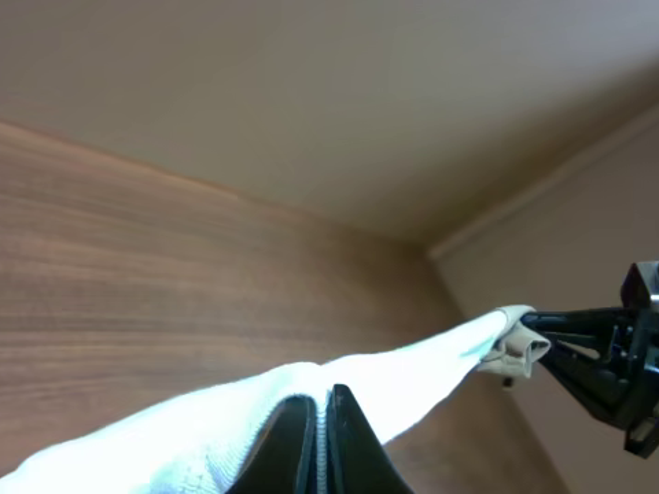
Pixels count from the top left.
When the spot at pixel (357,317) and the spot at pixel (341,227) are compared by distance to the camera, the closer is the spot at pixel (357,317).
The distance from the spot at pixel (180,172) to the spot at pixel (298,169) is 16.4 cm.
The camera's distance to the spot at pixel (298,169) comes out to 64.3 cm.
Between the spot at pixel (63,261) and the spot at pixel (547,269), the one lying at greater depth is the spot at pixel (547,269).
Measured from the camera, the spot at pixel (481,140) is 73.1 cm away.
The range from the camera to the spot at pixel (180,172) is 57.0 cm.
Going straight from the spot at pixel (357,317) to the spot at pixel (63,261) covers 39.6 cm.
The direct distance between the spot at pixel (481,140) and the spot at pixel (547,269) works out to 30.3 cm.
